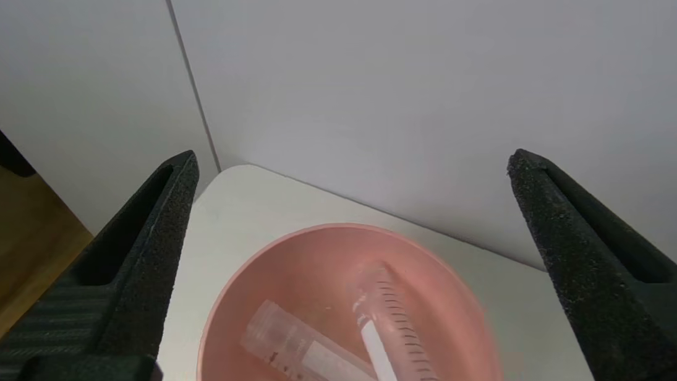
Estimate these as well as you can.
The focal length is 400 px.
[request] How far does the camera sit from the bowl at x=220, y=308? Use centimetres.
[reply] About 21.6 centimeters
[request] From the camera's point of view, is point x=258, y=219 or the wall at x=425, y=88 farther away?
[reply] Point x=258, y=219
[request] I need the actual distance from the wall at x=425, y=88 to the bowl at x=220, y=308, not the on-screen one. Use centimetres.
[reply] About 17.2 centimeters
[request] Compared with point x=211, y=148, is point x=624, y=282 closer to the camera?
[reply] Yes
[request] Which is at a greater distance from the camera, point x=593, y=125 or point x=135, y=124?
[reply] Point x=135, y=124
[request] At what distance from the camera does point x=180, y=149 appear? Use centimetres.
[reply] About 40.4 centimeters
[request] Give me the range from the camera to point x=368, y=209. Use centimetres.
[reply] About 35.3 centimeters
